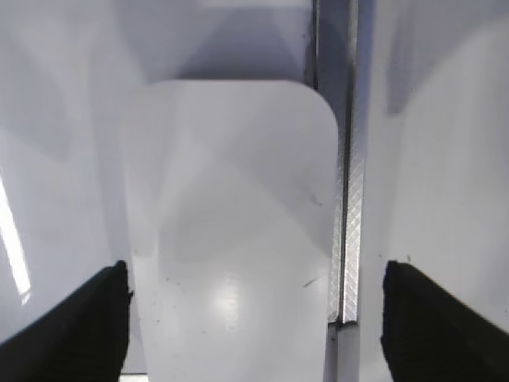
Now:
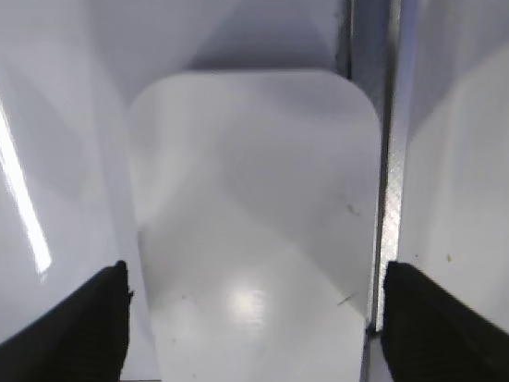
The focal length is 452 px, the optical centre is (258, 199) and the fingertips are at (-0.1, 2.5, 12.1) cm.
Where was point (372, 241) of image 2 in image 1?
[333, 233]
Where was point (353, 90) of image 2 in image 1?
[318, 100]
